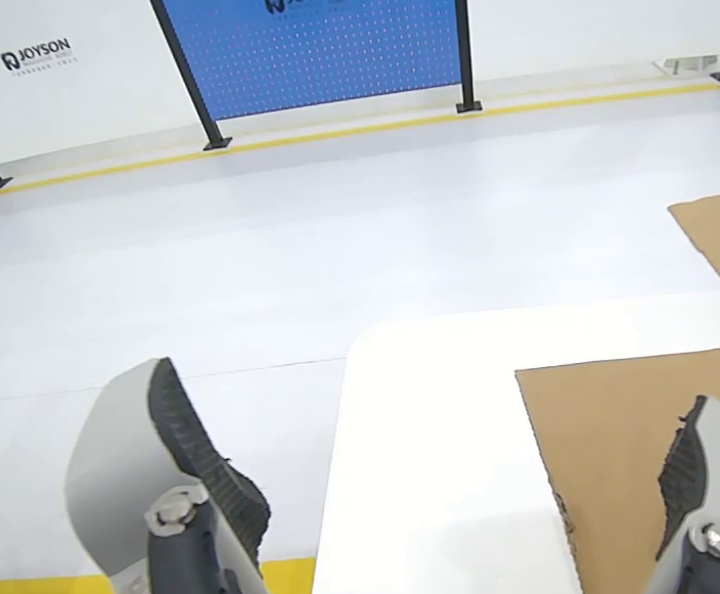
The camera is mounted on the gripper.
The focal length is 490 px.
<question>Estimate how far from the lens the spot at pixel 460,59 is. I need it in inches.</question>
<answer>104.8</answer>
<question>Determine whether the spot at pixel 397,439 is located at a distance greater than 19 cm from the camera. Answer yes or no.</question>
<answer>yes</answer>
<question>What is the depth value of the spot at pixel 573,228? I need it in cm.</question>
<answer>173.4</answer>
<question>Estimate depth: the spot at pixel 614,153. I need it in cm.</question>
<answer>212.5</answer>
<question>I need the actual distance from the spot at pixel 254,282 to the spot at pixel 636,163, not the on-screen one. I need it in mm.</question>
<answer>1638</answer>
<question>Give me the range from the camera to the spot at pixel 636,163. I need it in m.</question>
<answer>2.023</answer>
